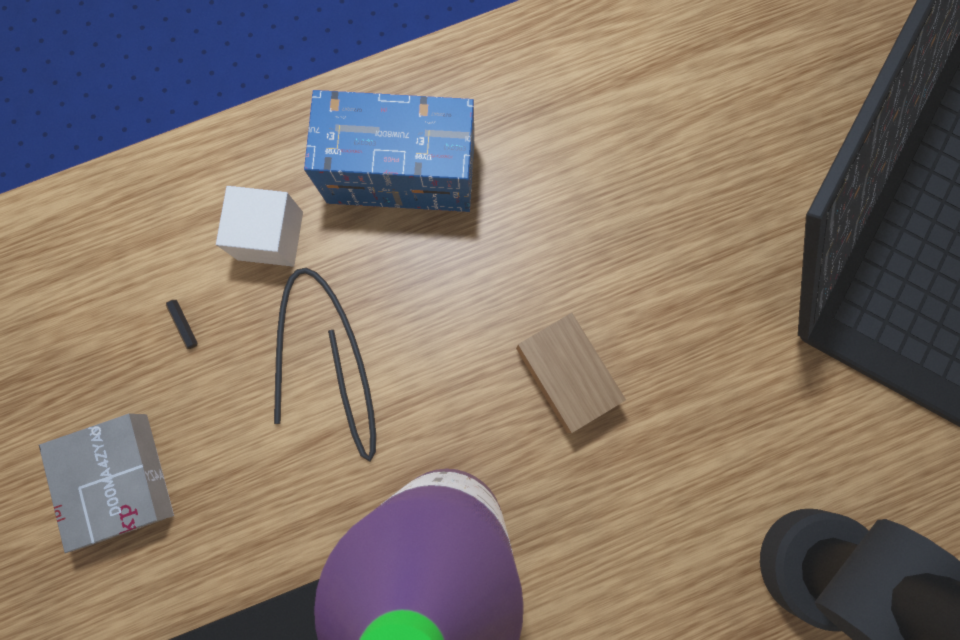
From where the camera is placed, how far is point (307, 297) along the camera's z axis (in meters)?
0.54

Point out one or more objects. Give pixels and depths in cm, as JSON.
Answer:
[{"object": "cube", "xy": [260, 226], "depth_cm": 49.8}]

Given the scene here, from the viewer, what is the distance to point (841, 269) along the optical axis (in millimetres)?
518

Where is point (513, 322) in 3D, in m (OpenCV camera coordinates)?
(0.027, 0.002, 0.533)

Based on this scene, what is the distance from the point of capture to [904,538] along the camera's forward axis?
390mm

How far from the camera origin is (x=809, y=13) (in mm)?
578

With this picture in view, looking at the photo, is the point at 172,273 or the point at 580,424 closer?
the point at 580,424

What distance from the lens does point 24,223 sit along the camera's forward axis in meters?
0.55

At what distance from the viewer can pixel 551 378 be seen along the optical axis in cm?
49.7

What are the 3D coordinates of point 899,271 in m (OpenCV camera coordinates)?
(0.334, -0.039, 0.527)

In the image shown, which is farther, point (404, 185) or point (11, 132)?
point (11, 132)

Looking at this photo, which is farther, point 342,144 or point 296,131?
point 296,131

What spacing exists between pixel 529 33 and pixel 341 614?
496mm

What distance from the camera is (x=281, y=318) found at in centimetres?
52.9

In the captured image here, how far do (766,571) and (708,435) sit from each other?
105 millimetres

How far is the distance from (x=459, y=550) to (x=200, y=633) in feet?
1.09

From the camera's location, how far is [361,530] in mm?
276

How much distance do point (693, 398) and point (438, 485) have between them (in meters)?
0.25
